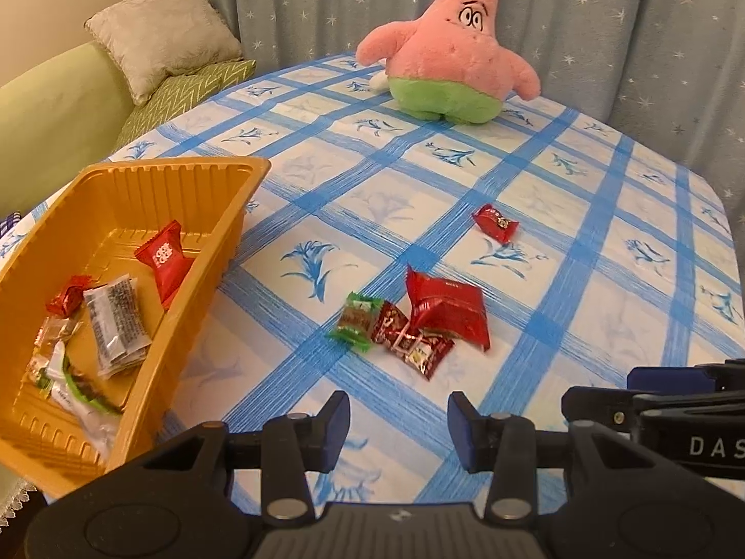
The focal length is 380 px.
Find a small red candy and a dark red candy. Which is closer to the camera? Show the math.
Small red candy: pixel (494, 222), depth ~ 32.4 cm
Dark red candy: pixel (410, 340), depth ~ 24.0 cm
Comparison: 24.0 < 32.4
Closer: dark red candy
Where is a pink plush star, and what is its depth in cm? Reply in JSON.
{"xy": [451, 58], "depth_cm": 37.9}
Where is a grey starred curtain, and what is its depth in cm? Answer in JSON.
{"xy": [666, 58], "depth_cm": 47.3}
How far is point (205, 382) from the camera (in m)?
0.22
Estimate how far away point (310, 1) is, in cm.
74.8
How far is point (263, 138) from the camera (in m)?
0.42
